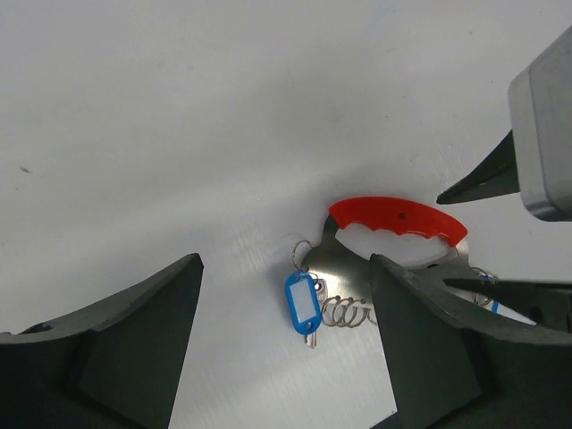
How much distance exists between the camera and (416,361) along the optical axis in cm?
9.6

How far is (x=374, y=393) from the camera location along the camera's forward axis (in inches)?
10.41

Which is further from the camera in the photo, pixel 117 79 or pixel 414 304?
pixel 117 79

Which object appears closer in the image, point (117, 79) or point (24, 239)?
point (24, 239)

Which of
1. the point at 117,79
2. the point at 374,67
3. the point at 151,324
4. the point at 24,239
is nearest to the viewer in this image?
the point at 151,324

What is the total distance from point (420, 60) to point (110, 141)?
0.863 ft

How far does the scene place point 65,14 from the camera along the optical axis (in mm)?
248

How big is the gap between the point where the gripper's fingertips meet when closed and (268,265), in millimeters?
111

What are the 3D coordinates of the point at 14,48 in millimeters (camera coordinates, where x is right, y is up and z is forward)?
(-188, 118, 239)

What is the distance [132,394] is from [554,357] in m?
0.087

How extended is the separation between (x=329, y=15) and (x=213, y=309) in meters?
0.254

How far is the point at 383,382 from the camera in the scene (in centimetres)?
26.7

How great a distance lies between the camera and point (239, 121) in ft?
0.873

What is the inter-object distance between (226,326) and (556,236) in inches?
11.83

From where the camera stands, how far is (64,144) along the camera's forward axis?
0.239 m

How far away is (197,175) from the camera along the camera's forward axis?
255mm

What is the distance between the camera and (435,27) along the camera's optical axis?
1.026 feet

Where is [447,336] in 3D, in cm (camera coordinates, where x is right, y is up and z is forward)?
(3.6, -2.6, 7.8)

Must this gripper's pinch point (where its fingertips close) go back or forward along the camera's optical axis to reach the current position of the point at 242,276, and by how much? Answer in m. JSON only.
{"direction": "forward", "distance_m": 0.104}

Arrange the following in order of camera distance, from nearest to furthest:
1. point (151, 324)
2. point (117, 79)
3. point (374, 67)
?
point (151, 324), point (117, 79), point (374, 67)

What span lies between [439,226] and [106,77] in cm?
27.8

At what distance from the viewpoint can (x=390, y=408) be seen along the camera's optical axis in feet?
0.872

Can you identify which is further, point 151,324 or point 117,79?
point 117,79

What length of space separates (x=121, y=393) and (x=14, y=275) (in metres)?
0.201

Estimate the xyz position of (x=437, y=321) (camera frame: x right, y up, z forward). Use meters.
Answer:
(0.035, -0.024, 0.083)

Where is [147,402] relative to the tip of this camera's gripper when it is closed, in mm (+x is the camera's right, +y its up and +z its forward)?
(-36, -32, -55)

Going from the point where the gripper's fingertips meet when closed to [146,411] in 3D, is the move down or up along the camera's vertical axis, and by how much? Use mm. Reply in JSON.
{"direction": "down", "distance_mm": 34}
